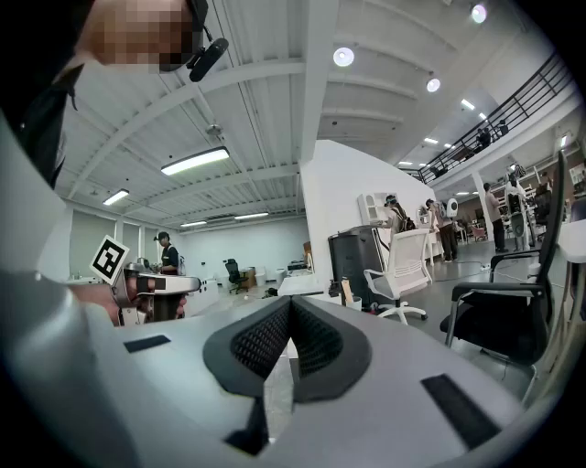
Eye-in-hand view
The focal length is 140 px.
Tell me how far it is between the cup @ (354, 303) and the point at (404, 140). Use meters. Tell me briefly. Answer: Roughly 7.54 metres in a straight line.
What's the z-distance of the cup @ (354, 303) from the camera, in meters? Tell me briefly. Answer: 0.60 metres.
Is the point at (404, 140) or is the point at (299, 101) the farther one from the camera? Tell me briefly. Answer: The point at (404, 140), it's more distant.
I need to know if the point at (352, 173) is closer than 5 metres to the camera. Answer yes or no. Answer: yes
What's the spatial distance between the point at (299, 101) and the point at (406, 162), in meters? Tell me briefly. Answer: Close to 7.35 metres.
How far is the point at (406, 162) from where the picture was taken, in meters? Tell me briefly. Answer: I'd estimate 5.50 metres.
